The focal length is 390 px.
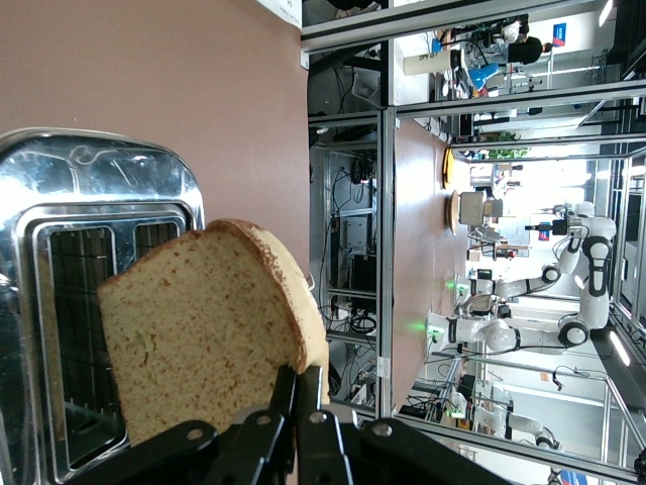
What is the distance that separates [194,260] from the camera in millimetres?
191

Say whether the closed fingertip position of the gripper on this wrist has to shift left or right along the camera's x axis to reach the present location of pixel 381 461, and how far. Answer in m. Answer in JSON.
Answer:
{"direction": "right", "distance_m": 0.026}

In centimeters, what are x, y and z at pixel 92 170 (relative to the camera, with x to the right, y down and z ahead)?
(-13.4, -4.3, 22.3)

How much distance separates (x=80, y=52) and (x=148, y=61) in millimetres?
86

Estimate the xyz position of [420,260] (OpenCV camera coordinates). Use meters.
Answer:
(0.451, 0.076, 1.859)

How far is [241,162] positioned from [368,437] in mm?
573

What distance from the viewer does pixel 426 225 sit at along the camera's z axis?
1970 mm

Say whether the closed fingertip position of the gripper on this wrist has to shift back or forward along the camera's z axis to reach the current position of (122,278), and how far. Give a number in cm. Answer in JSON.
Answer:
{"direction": "forward", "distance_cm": 5.3}

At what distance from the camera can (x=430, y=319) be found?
6.920 feet

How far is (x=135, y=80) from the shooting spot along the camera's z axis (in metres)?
0.450

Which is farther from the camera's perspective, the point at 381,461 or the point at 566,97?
the point at 566,97

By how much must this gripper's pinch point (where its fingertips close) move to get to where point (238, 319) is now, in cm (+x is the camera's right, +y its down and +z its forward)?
(-2.8, -2.6, 0.9)

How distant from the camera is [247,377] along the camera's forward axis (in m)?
0.169

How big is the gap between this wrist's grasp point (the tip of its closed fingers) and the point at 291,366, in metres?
0.013

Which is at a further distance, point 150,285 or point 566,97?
point 566,97

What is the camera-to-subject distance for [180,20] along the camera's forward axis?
50.4 cm

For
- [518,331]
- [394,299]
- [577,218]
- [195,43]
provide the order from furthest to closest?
[518,331] → [577,218] → [394,299] → [195,43]

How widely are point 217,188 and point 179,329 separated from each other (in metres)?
0.414

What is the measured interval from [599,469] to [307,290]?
1.784 metres

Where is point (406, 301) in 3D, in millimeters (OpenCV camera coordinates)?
(342, 243, 1653)

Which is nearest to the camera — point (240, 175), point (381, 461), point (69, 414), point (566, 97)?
point (381, 461)

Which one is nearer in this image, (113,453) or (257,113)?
(113,453)

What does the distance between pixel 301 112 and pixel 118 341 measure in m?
0.659

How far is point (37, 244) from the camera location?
20.0cm

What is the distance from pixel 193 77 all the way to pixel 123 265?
0.377 meters

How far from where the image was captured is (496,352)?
1980 millimetres

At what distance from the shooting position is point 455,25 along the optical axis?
2.179 feet
